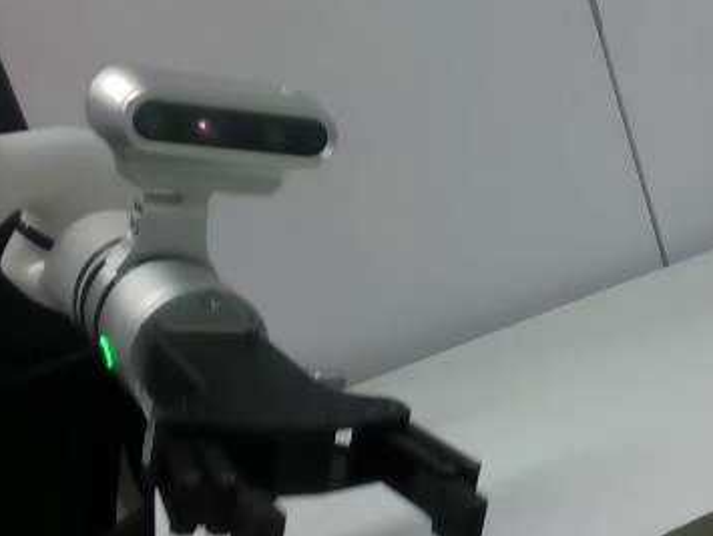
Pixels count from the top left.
Query: Estimate the camera's range to point [573, 69]. Tell me briefly.
Result: From the lens, point [573, 69] is about 89.8 cm away.
Query: Along the viewing direction, how far away is point [629, 272]? Tell me briefly.
Result: The camera is separated from point [629, 272] by 92.3 cm.
Query: farther from camera: point [298, 125] than point [474, 117]? Return a boolean.
Result: False
Query: how far between point [474, 117] and point [605, 263]
Tell me briefly.
Result: As the crow flies, point [474, 117] to point [605, 263] is 15.2 cm.
Query: Say the depth of point [460, 39]. Tell me briefly.
Result: Point [460, 39] lies at roughly 88.6 cm from the camera.
Query: Give the depth of point [344, 239] relative to the camera. Tell me briefly.
Result: Looking through the camera, point [344, 239] is about 90.1 cm away.
Query: What's the z-distance of point [605, 263] from the camera? Tell me briefly.
Result: The distance between the lens and point [605, 263] is 92.1 cm.
